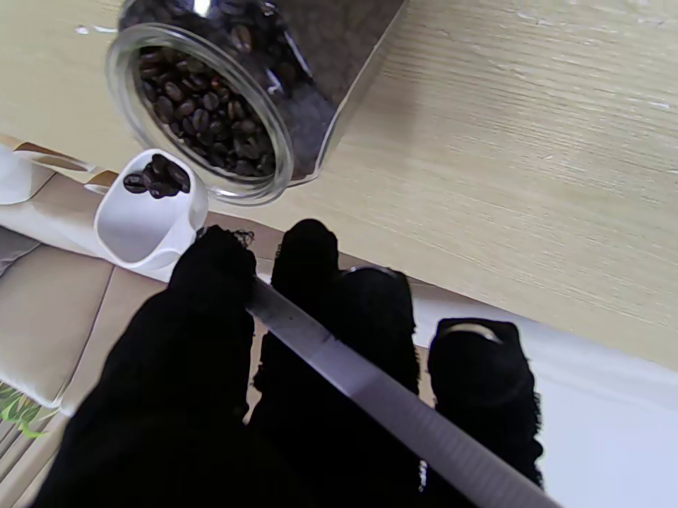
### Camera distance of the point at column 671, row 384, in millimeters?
419 mm.

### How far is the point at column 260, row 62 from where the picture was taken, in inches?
5.6 in.

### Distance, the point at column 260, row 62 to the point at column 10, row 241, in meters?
0.672 m.

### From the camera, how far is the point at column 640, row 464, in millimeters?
376 mm.

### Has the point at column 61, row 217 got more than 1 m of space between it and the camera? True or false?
False.

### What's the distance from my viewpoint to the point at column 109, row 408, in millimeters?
59 mm.

